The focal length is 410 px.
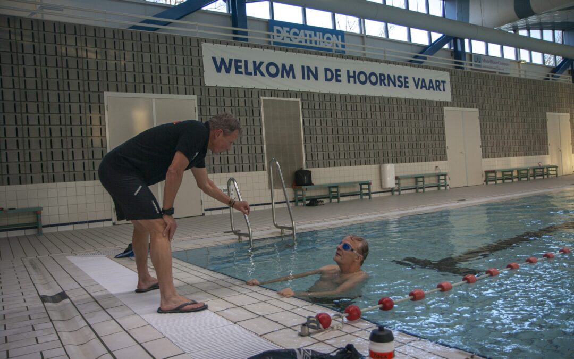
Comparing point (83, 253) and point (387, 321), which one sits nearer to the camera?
point (387, 321)

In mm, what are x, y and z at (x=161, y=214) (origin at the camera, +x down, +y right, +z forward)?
(210, -753, 2480)

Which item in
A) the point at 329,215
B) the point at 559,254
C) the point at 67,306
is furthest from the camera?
the point at 329,215

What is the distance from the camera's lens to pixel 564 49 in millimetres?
17531

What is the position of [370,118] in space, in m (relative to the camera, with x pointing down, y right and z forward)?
(-1.80, 2.45, 12.18)

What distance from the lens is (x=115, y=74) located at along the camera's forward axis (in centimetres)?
834

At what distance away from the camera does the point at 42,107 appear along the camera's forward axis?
25.0ft

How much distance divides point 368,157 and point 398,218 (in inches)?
209

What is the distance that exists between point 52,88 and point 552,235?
831cm

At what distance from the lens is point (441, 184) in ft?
44.7

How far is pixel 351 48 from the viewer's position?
46.2 feet

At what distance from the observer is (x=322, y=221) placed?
6.94 meters

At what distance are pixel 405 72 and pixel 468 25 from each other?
308cm

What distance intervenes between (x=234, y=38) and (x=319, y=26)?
3.27 m

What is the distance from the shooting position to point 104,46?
8.23m

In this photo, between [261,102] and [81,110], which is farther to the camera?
[261,102]

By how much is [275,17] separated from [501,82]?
9.29 m

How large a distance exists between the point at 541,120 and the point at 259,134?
1345 centimetres

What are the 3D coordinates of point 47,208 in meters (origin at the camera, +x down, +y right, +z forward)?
(0.54, -4.40, 7.59)

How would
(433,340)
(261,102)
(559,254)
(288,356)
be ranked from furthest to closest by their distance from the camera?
1. (261,102)
2. (559,254)
3. (433,340)
4. (288,356)

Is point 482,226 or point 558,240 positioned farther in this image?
point 482,226

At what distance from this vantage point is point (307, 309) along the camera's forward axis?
240cm

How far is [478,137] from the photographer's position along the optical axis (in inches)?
591
